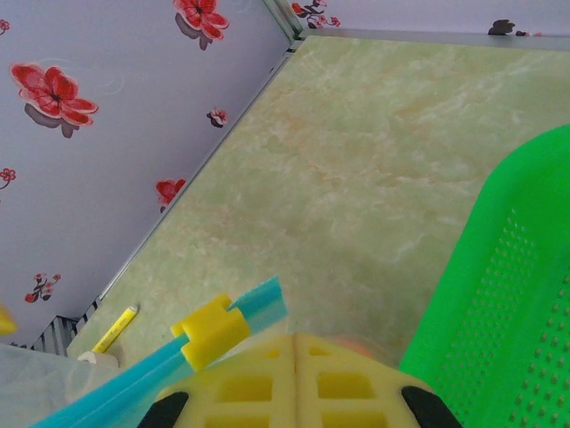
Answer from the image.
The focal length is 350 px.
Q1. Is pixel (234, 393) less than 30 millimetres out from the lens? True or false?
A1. false

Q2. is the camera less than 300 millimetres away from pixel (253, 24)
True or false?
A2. false

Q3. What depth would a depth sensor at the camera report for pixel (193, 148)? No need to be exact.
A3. approximately 694 millimetres

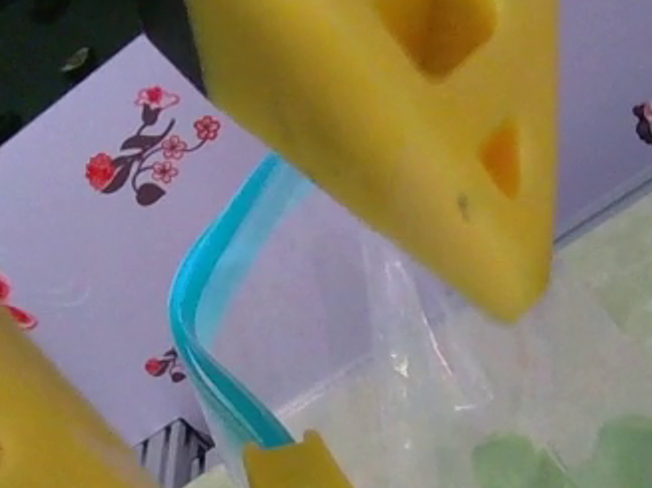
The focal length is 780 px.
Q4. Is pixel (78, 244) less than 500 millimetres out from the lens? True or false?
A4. false

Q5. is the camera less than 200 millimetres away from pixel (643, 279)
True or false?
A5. false

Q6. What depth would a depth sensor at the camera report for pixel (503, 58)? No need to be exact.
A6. approximately 75 millimetres

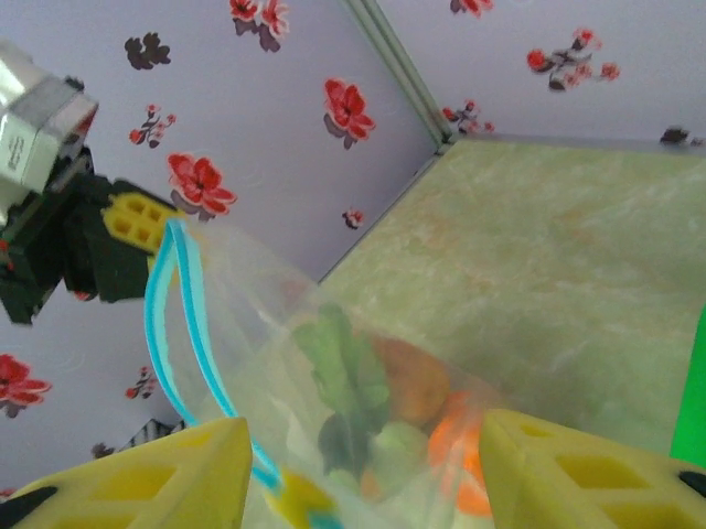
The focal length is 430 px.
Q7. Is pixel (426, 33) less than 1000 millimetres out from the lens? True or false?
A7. true

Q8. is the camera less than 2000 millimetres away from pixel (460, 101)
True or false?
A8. true

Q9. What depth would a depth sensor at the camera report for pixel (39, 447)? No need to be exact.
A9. approximately 670 millimetres

